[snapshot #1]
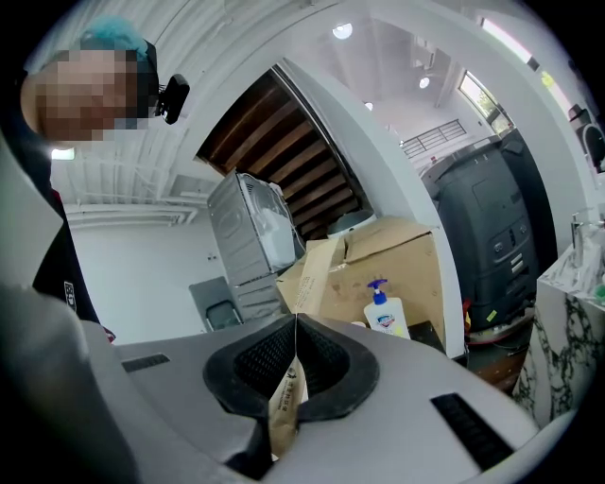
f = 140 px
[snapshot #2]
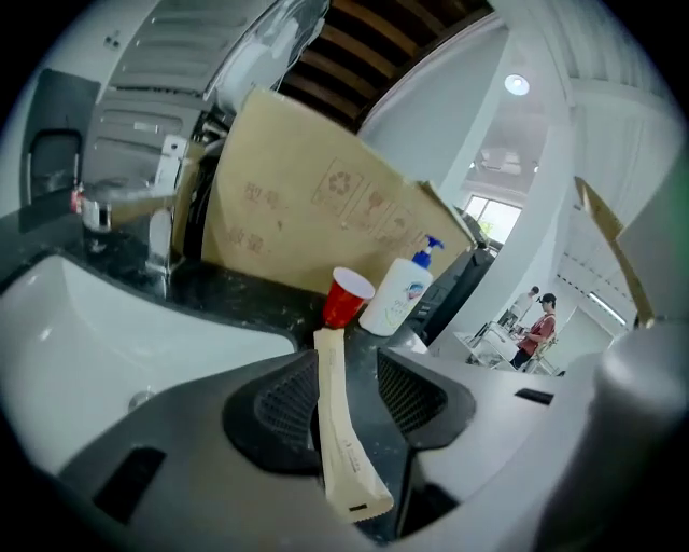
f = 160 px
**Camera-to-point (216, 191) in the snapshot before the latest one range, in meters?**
Depth: 1.074 m.

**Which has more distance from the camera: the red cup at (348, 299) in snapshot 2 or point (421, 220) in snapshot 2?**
My answer is point (421, 220) in snapshot 2.

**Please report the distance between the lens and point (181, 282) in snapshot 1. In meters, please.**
Estimated at 1.745 m.

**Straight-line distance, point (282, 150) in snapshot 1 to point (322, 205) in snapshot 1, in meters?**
Estimated: 1.050 m.

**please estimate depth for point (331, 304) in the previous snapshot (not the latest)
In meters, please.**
I'd say 0.425 m.

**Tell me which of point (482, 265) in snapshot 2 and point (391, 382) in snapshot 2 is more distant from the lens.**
The more distant is point (482, 265) in snapshot 2.

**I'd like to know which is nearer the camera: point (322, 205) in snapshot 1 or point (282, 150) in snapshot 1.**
Closer: point (282, 150) in snapshot 1

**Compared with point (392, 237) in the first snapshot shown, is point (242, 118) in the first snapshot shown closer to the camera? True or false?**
False.

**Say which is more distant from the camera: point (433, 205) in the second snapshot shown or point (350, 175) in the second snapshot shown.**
My answer is point (433, 205) in the second snapshot shown.

